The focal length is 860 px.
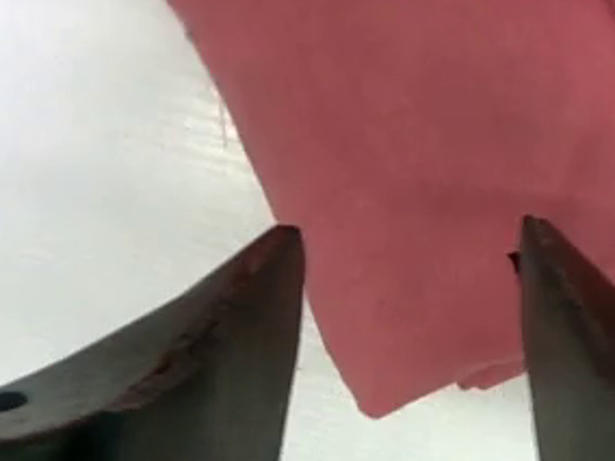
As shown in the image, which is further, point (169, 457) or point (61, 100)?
point (61, 100)

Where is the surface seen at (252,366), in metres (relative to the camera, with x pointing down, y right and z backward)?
(0.014, -0.005, -0.090)

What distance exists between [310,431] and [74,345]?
16.9cm

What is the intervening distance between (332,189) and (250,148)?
0.023 m

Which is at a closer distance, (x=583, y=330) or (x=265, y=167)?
(x=583, y=330)

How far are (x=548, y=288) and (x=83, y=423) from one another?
0.063m

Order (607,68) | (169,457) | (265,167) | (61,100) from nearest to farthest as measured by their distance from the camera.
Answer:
(169,457) < (607,68) < (265,167) < (61,100)

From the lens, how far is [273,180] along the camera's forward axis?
0.699ft

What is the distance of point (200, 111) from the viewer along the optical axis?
234mm

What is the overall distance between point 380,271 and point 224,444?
13.6 centimetres

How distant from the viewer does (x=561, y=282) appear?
0.111m

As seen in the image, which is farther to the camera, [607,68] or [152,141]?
[152,141]

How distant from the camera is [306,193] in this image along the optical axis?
0.689 feet

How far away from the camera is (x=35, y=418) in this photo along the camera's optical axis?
7.5cm

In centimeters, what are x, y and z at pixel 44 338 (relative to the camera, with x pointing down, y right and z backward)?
(3.2, -7.8, -27.7)

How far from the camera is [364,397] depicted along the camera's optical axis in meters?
0.224

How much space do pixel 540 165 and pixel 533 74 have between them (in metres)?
0.021

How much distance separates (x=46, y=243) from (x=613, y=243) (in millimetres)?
163

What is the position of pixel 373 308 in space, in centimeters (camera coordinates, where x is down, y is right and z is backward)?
(1.9, 1.7, -21.5)

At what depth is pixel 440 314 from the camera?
0.212 m

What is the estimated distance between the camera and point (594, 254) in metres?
0.195

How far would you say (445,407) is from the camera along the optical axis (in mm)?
241

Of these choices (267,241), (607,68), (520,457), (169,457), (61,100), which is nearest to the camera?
(169,457)
